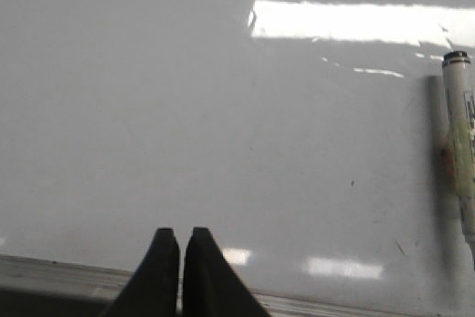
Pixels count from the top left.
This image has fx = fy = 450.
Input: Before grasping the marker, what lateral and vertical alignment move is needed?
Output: Right 0.165 m / up 0.016 m
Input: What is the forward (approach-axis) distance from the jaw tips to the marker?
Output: 0.169 m
